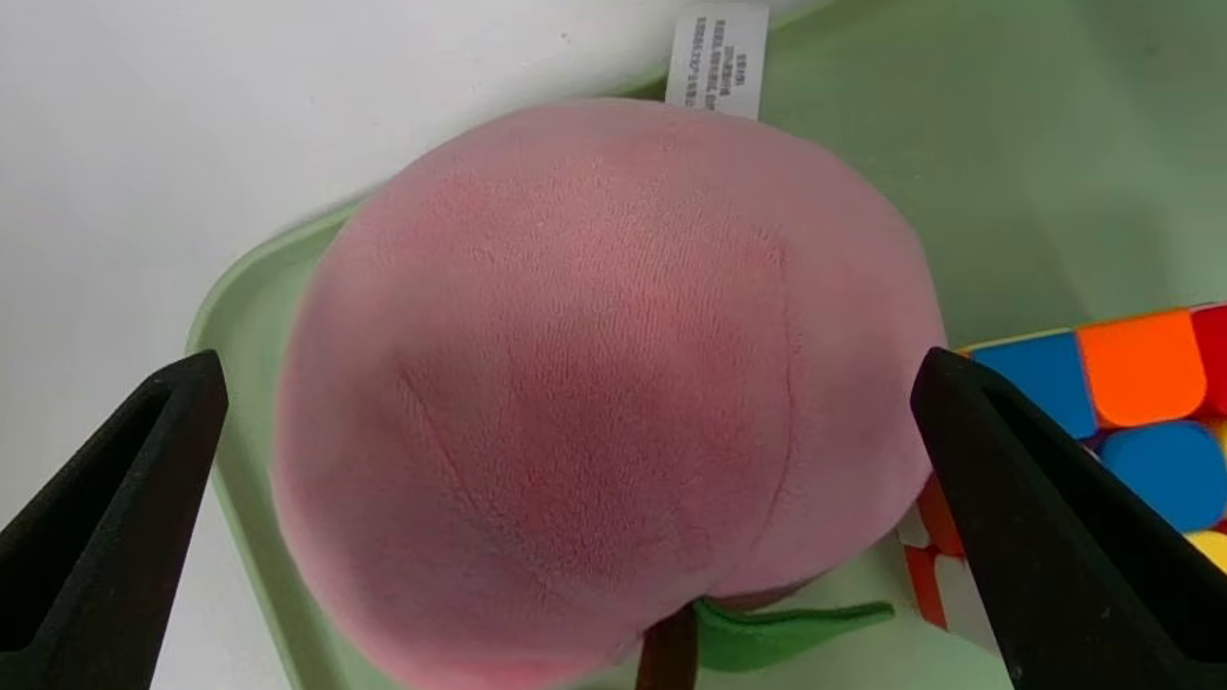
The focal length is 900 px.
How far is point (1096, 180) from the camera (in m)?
0.202
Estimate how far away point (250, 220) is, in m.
0.224
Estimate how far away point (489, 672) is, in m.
0.146
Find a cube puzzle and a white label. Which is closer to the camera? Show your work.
Cube puzzle: at (1200, 451), depth ≈ 14.6 cm
White label: at (721, 57), depth ≈ 19.6 cm
Depths: 14.6 < 19.6
Closer: cube puzzle
